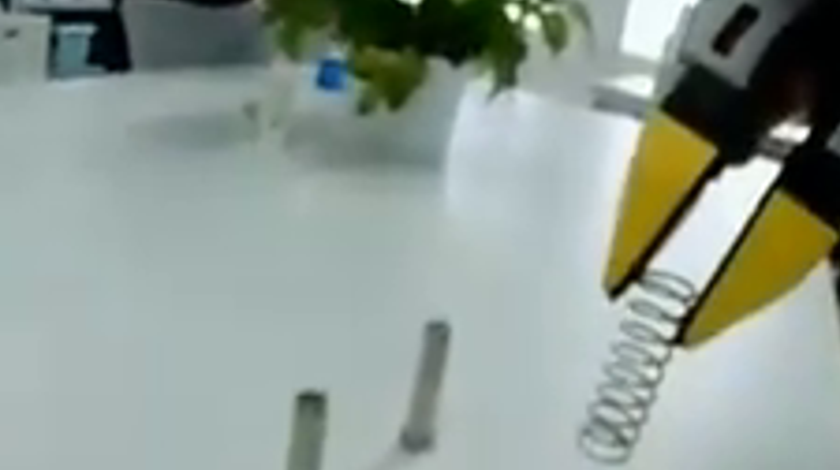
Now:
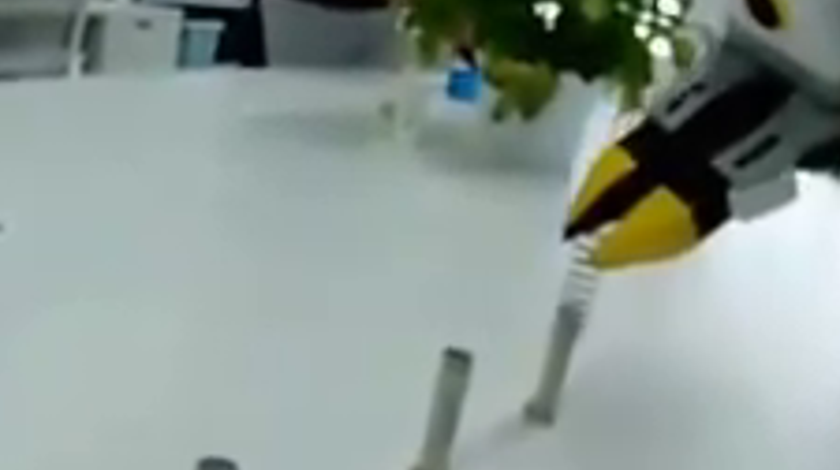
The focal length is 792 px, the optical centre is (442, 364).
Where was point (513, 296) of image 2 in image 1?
[386, 305]
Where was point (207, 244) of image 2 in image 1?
[60, 276]
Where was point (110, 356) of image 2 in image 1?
out of view
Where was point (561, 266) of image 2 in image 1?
[433, 272]
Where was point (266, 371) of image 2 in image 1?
[121, 419]
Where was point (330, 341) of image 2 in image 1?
[188, 377]
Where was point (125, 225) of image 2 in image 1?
out of view
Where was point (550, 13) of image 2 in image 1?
out of view
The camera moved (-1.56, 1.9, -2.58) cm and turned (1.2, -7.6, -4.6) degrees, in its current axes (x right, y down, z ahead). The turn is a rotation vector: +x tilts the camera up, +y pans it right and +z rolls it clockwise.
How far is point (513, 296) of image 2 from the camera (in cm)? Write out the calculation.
In image 1: (386, 305)
Lens distortion: small
With the camera's turn undone = (386, 305) rotated by (-1.2, 7.6, 4.6) degrees = (495, 322)
Parallax in y = 322 - 296 = 26 px
Pixels from centre = 322 - 364 = -42 px
Depth = (focal length × move down - pixels from centre × move ahead) / parallax = (792 × 1.9 - (-42) × (-2.58)) / 26 = (1504.8 - 108.36) / 26 = 1396.44 / 26 = 53.7 cm
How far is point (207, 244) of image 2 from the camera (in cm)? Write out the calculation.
In image 1: (60, 276)
Lens distortion: too large to triangulate
Depth ≈ 51.4 cm
